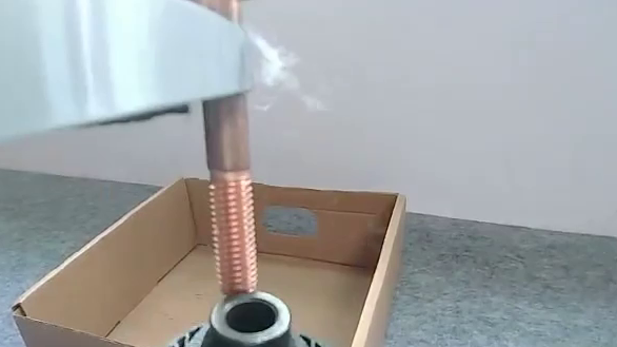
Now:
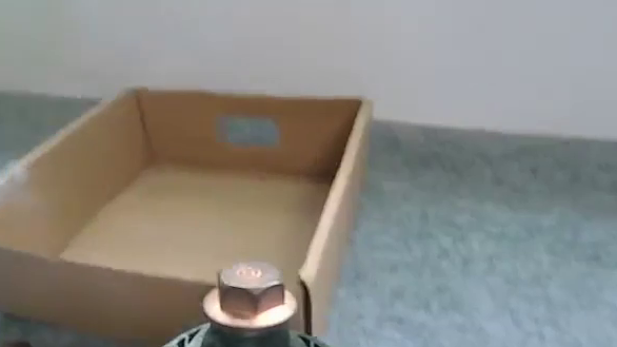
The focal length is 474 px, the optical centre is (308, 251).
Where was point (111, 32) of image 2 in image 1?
[165, 125]
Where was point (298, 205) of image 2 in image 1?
[334, 293]
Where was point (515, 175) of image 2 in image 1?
[547, 273]
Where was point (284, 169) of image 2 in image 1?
[321, 257]
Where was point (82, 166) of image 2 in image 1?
[136, 252]
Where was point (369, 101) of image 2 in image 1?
[402, 196]
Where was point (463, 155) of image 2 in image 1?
[495, 250]
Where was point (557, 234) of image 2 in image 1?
[593, 336]
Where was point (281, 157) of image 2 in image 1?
[319, 246]
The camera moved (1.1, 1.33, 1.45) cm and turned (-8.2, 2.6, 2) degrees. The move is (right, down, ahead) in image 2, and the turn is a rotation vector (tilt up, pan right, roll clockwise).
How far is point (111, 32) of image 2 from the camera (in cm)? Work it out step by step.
In image 1: (165, 125)
Lens distortion: small
Corrected for the turn = (165, 125) rotated by (8.2, -2.6, -2) degrees = (127, 52)
Disparity in y = 52 - 32 = 20 px
Pixels from centre = 52 - 251 = -199 px
Depth = (focal length · move down - pixels from centre · move ahead) / disparity = (474 · 1.33 - (-199) · 1.45) / 20 = (630.42 - (-288.55)) / 20 = 918.97 / 20 = 45.9 cm
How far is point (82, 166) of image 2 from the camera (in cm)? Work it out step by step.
In image 1: (136, 252)
Lens distortion: small
Corrected for the turn = (136, 252) rotated by (8.2, -2.6, -2) degrees = (108, 190)
Disparity in x = 108 - 82 = 26 px
Pixels from centre = 108 - 308 = -200 px
Depth = (focal length · move right - pixels from centre · move ahead) / disparity = (474 · 1.1 - (-200) · 1.45) / 26 = (521.4 - (-290)) / 26 = 811.4 / 26 = 31.2 cm
